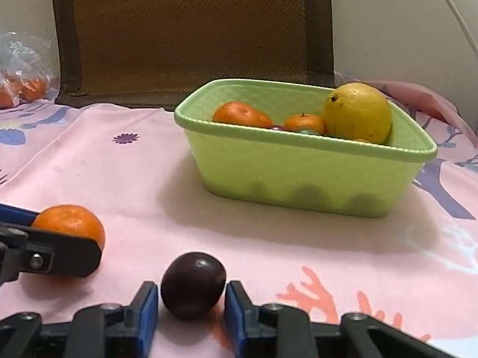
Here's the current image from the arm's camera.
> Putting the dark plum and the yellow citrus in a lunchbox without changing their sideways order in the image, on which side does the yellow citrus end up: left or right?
right
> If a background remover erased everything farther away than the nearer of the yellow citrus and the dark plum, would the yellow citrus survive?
no
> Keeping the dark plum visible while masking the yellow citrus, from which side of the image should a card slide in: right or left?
right
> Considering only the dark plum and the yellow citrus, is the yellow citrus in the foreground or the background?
the background
